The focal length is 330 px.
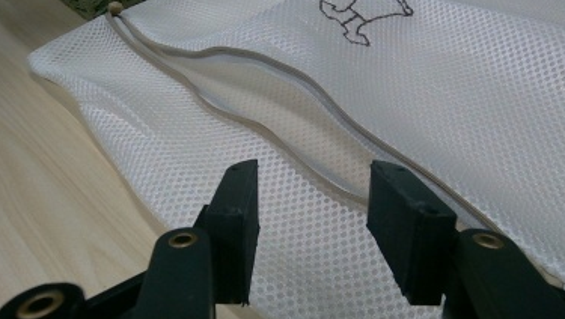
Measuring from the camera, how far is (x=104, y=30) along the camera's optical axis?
0.268 metres

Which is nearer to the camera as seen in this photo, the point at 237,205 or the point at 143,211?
the point at 237,205

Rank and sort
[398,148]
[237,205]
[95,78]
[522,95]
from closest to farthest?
[237,205], [398,148], [522,95], [95,78]

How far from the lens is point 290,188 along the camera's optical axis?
0.171 m

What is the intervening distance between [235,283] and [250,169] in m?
0.034

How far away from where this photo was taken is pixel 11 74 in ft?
0.849

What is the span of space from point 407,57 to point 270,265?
6.63 inches

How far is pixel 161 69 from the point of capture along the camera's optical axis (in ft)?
0.784

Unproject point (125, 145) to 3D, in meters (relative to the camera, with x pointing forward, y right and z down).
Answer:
(0.192, -0.092, -0.008)

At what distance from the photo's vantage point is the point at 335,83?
19.2 centimetres

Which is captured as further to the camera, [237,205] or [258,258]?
[258,258]

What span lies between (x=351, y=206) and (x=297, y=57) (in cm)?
8.6

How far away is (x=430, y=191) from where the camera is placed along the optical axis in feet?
0.266

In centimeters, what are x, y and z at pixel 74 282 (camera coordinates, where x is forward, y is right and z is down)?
(15.8, -10.2, 6.0)

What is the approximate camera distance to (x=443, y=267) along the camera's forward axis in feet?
0.241

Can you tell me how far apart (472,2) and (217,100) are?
0.219 metres

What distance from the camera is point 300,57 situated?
18.2cm

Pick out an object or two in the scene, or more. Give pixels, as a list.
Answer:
- mesh (314, 233)
